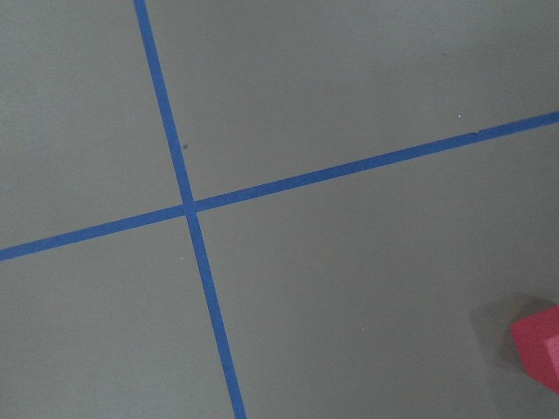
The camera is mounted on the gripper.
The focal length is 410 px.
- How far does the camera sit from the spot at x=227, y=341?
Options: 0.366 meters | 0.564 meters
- 0.366 meters
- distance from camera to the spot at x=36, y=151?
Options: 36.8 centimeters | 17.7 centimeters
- 36.8 centimeters
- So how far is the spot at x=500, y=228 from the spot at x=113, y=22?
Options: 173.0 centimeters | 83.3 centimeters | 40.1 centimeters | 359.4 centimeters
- 40.1 centimeters
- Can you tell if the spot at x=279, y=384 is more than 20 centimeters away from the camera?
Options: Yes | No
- Yes
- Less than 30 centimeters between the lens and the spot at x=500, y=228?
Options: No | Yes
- No
